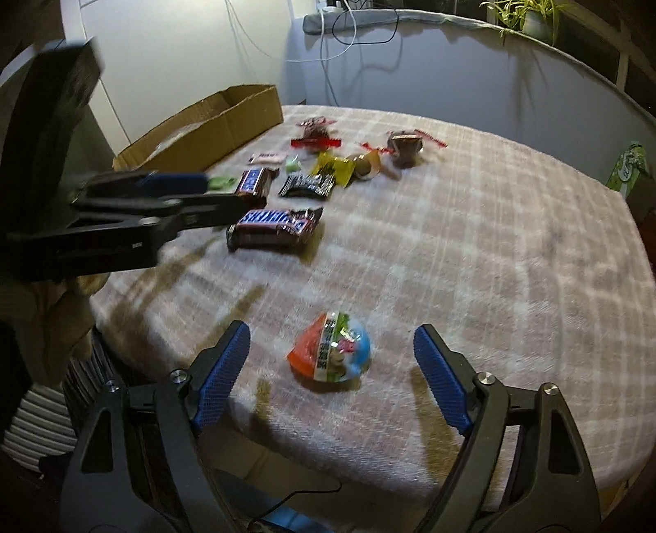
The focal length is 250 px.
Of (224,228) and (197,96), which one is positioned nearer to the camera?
(224,228)

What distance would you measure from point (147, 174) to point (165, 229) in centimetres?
9.7

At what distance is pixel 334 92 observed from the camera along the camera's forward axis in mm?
727

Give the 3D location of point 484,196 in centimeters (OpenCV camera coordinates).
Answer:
(15.3, -6.3, 21.0)

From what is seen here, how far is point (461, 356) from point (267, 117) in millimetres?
381

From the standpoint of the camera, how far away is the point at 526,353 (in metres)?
0.12

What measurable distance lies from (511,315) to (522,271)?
0.04 meters

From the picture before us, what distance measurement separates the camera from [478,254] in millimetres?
172

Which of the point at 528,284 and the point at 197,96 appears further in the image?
the point at 197,96

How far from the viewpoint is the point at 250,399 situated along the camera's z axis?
0.13 meters

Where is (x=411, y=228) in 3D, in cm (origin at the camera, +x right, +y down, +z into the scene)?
(6.5, -2.5, 19.5)

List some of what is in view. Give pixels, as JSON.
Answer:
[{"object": "plant", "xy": [529, 16]}]

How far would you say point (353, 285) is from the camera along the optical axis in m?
0.17

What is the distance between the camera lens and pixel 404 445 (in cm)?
10.5

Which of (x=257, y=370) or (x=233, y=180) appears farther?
(x=233, y=180)

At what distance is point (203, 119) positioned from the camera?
388mm

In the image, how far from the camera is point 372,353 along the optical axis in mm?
140

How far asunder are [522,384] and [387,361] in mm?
93
